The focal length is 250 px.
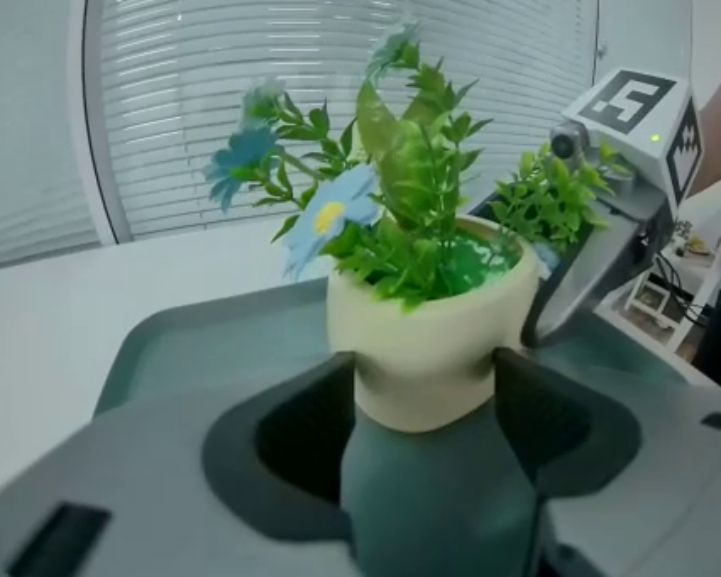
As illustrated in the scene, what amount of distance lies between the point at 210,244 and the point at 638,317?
164.8cm

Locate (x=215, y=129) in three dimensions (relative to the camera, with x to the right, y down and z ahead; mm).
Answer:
(-240, -231, 337)

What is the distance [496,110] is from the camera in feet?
1.161

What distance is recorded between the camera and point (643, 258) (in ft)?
0.314

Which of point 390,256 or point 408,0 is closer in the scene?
point 390,256

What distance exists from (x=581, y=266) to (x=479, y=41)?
46.1cm

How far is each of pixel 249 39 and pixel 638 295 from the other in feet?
6.021

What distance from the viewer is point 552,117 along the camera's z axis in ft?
1.206

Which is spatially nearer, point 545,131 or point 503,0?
point 503,0

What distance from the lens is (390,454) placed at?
0.114 metres

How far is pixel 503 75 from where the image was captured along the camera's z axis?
1.021 feet

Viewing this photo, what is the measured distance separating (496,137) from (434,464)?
520 millimetres

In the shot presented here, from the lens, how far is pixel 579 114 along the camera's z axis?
10.0 centimetres

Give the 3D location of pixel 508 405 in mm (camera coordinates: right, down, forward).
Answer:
(50, 45, 80)

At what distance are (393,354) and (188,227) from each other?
479 millimetres

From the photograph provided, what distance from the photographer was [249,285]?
10.79 inches

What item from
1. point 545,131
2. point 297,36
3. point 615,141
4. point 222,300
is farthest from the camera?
point 545,131

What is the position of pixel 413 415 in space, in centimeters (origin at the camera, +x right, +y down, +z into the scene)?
(2.2, 5.8, 11.1)

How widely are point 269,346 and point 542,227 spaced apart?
180 mm

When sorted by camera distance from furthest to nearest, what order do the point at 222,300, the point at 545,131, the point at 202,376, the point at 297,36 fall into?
the point at 545,131 → the point at 297,36 → the point at 222,300 → the point at 202,376

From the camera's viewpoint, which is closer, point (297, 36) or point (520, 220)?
point (520, 220)

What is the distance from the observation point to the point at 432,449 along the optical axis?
11.1 centimetres

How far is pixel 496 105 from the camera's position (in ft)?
1.142
